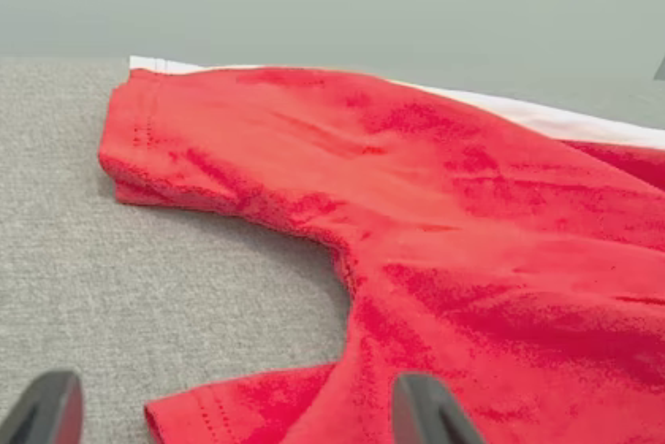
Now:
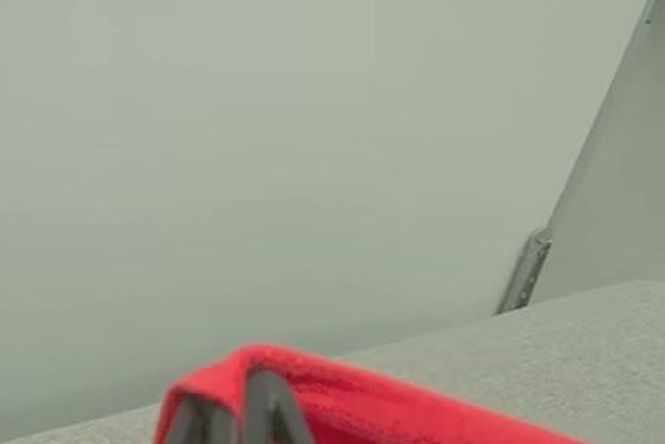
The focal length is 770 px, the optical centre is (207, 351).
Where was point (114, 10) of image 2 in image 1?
out of view
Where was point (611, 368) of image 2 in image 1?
[618, 100]
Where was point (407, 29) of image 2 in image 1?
out of view
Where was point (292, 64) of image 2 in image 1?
out of view
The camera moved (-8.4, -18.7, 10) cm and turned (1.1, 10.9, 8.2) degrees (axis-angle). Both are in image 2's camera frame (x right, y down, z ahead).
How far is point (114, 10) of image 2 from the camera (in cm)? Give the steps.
Same point in image 1: out of view, so can't triangulate
Depth ≈ 46.4 cm
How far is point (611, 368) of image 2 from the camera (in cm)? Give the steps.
Same point in image 1: (618, 100)
Lens distortion: small
Corrected for the turn = (618, 100) rotated by (-1.1, -10.9, -8.2) degrees = (409, 92)
Shift in y = 92 − 368 = -276 px
Pixels from centre = 92 − 351 = -259 px
Depth = (focal length × move down − pixels from centre × move ahead) / shift = (770 × (-18.7) − (-259) × 10) / (-276) = (-14399 − (-2590)) / (-276) = -11809 / (-276) = 42.8 cm
